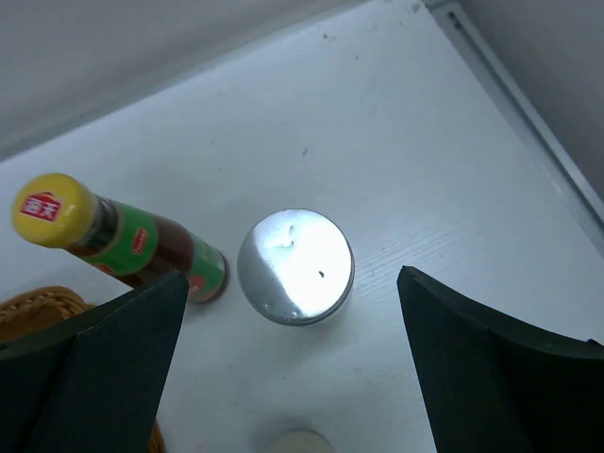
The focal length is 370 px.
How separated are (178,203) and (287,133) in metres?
0.131

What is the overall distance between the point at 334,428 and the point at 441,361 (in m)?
0.230

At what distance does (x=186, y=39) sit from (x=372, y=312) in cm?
34.3

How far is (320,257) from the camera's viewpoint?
19.0 cm

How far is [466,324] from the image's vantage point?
0.088 meters

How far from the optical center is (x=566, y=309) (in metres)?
0.305

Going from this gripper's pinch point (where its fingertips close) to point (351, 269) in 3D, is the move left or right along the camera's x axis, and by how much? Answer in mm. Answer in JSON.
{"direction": "right", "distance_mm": 29}

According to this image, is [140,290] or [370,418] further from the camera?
[370,418]

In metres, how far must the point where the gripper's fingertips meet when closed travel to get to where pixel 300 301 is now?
0.040

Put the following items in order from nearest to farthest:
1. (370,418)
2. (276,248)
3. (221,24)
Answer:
(276,248) → (370,418) → (221,24)

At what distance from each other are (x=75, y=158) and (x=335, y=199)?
0.957 ft

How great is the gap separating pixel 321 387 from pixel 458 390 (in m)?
0.234

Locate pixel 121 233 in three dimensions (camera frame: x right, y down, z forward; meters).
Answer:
(-0.096, 0.002, 0.194)

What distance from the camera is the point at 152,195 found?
37.9cm

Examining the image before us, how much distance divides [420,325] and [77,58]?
41.5 cm

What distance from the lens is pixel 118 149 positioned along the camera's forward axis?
40.2 cm

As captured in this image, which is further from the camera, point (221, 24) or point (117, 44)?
point (221, 24)

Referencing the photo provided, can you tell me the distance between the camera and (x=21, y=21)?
1.044 feet

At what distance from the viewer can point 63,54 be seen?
0.358 metres

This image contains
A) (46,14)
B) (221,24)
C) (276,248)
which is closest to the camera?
(276,248)

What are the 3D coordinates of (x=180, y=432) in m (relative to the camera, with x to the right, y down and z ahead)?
(-0.103, 0.170, 0.309)

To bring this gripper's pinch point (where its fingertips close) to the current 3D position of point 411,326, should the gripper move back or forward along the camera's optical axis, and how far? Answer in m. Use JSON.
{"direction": "back", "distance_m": 0.018}

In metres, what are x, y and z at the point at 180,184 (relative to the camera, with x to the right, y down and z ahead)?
(-0.126, -0.046, 0.379)

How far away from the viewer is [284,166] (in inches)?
14.66

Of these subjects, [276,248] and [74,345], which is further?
[276,248]

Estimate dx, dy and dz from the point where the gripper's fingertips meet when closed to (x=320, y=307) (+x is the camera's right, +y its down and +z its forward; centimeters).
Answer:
(1.3, 1.9, 3.4)

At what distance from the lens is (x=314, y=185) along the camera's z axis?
1.190 ft
